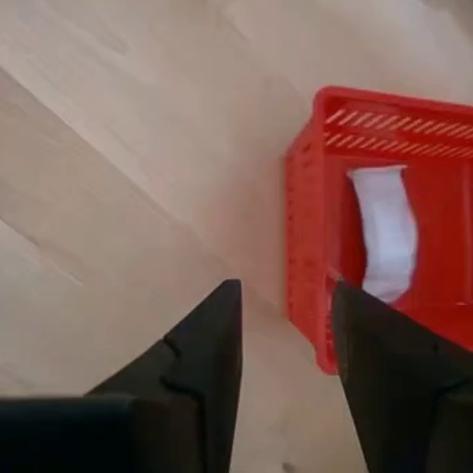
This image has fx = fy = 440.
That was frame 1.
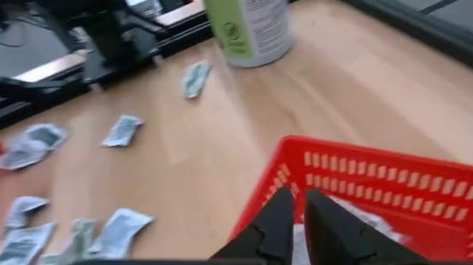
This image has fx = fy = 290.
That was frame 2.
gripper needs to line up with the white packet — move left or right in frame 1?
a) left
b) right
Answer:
b) right
